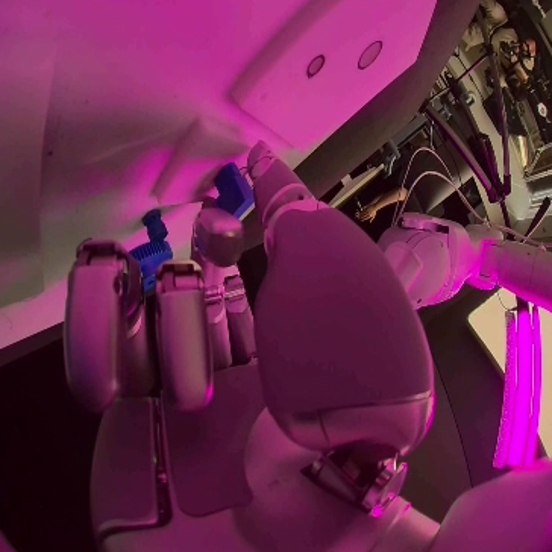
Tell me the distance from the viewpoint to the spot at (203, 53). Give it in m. Roughly 0.054 m
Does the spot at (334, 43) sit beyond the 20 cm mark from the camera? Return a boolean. False
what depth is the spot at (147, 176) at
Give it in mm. Roughly 89 mm
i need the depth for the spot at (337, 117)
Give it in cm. Roughly 15.7 cm
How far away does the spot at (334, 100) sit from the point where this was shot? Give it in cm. Roughly 12.6 cm
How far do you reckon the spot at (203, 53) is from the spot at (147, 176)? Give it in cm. Roughly 5.9 cm
